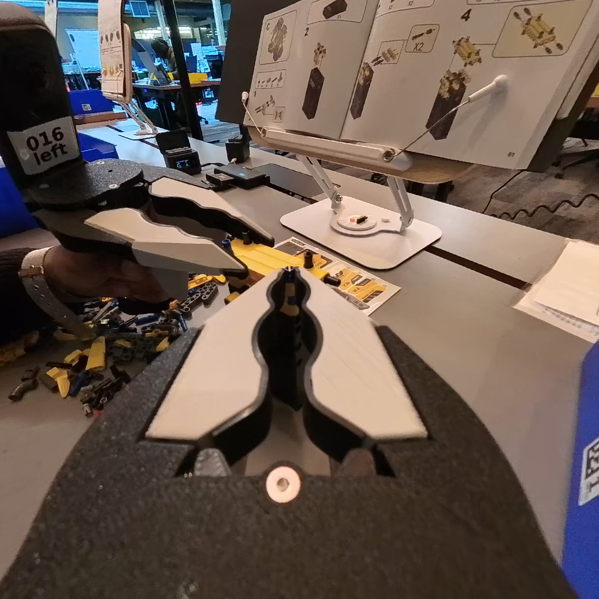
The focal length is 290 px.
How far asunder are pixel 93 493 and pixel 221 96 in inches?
21.93

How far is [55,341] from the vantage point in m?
0.292

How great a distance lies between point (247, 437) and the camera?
2.71 inches

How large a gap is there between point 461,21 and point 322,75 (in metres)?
0.133

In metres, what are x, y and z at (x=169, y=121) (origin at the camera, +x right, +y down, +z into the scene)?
(-2.070, -2.820, 4.523)

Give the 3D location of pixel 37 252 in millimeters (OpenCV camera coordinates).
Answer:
(-233, -42, 247)

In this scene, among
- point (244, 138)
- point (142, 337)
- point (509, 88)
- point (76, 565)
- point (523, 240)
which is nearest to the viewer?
point (76, 565)

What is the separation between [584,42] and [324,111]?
206 millimetres

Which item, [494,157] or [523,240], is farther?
[523,240]

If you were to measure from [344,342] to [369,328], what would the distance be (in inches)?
0.48

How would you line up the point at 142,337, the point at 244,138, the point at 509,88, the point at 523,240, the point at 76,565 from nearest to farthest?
1. the point at 76,565
2. the point at 509,88
3. the point at 142,337
4. the point at 523,240
5. the point at 244,138

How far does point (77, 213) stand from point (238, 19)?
1.410 ft

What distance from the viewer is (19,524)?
6.79 inches

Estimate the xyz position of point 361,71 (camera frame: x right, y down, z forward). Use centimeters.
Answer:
(6.2, -22.7, 29.2)

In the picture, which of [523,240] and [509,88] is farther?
[523,240]

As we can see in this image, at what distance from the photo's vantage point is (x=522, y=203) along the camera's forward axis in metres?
2.267

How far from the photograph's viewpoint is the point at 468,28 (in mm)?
234

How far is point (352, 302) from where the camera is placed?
33.0 cm

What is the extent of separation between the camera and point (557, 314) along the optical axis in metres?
0.308

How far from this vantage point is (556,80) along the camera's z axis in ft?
0.687

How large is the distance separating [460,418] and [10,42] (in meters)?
0.250

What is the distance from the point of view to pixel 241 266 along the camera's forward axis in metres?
0.162

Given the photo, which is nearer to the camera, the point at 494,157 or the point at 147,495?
the point at 147,495
